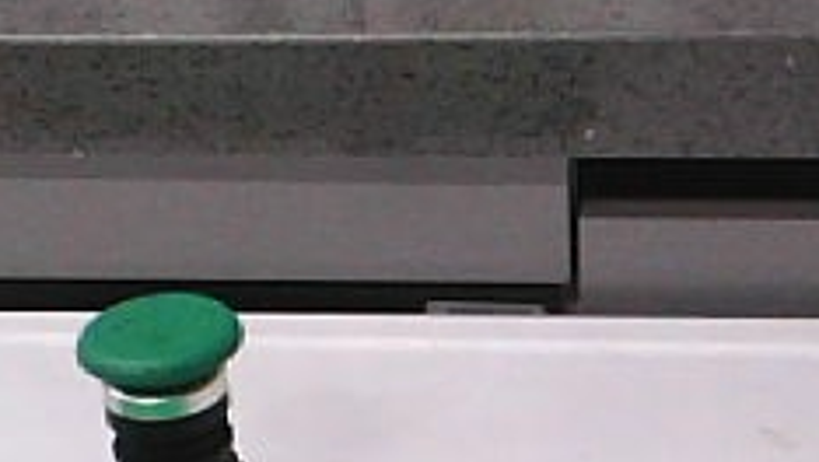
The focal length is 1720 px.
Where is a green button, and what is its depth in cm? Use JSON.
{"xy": [169, 341], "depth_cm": 39.4}
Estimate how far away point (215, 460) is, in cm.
40.9
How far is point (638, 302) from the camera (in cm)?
56.5
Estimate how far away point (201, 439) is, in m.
0.402
